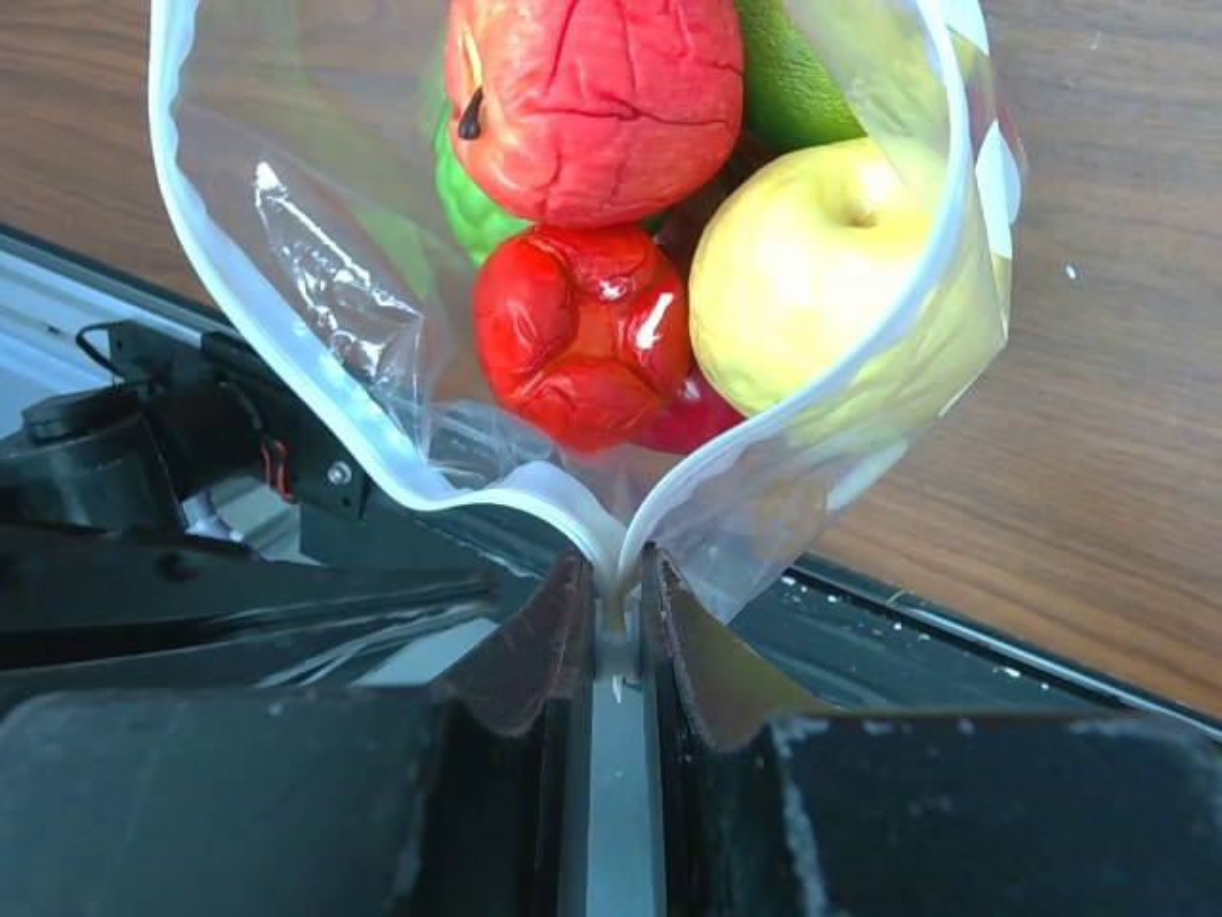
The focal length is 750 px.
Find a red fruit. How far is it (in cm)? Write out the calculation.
Position in the image: (583, 344)
Edges: (578, 232), (588, 449)
Size in the image = sqrt((588 - 578)**2 + (449 - 232)**2) = 217 px
Physical size ~ 5.4 cm
Depth = focal length * physical size / size in the image = 750 * 5.4 / 217 = 18.7 cm
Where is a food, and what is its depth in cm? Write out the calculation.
Position in the image: (596, 106)
Edges: (453, 113), (741, 113)
Size in the image = 741 - 453 = 288 px
Physical size ~ 6.6 cm
Depth = focal length * physical size / size in the image = 750 * 6.6 / 288 = 17.2 cm
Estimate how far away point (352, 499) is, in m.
0.47
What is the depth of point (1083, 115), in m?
0.27
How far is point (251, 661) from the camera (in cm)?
17.7
